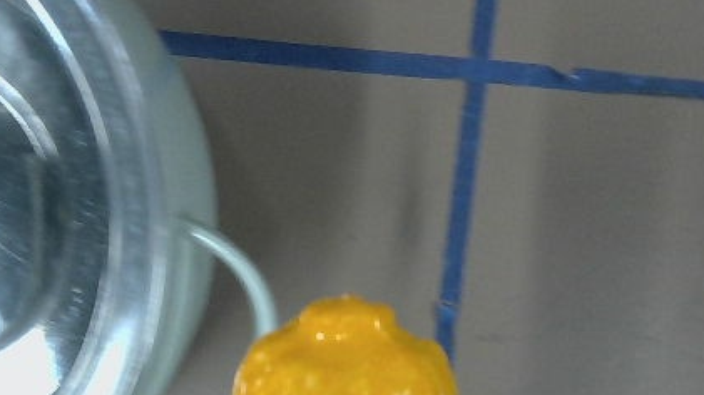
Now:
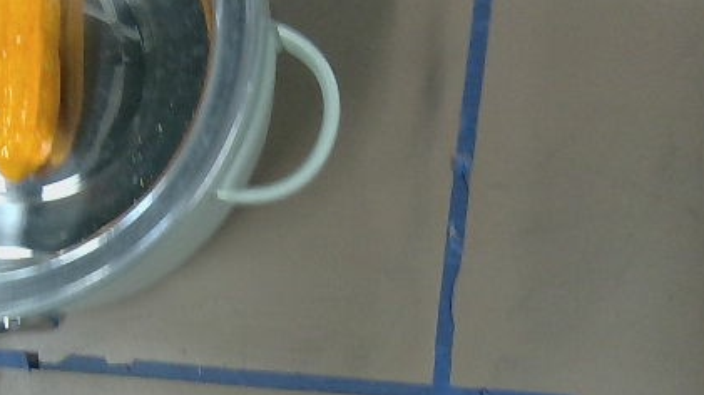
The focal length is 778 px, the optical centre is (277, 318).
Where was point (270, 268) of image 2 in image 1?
out of view
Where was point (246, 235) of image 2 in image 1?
out of view
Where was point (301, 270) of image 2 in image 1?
out of view
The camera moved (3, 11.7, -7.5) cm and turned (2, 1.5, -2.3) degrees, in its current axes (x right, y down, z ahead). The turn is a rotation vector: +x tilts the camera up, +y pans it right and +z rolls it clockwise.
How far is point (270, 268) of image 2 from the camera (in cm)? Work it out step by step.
Match in image 1: out of view, so can't triangulate
Estimated depth ≈ 43.2 cm
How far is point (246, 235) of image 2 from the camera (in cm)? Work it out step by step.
Match in image 1: out of view, so can't triangulate
Estimated depth ≈ 43.0 cm
